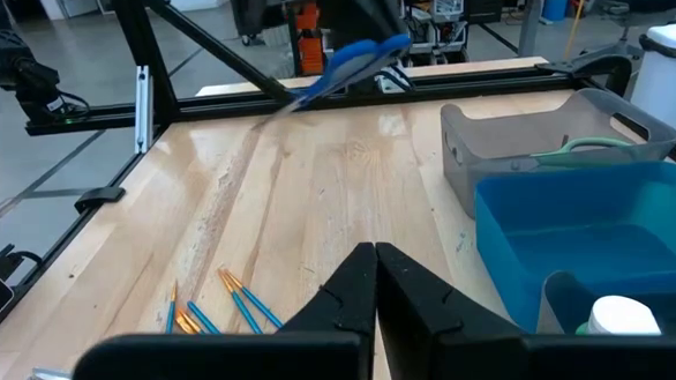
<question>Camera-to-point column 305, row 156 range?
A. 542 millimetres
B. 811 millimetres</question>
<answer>A. 542 millimetres</answer>
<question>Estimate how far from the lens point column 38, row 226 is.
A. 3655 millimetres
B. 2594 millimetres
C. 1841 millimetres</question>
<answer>C. 1841 millimetres</answer>
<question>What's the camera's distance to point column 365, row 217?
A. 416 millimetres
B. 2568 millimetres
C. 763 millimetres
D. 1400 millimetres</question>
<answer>A. 416 millimetres</answer>
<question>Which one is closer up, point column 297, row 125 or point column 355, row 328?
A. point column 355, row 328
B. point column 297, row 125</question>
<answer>A. point column 355, row 328</answer>
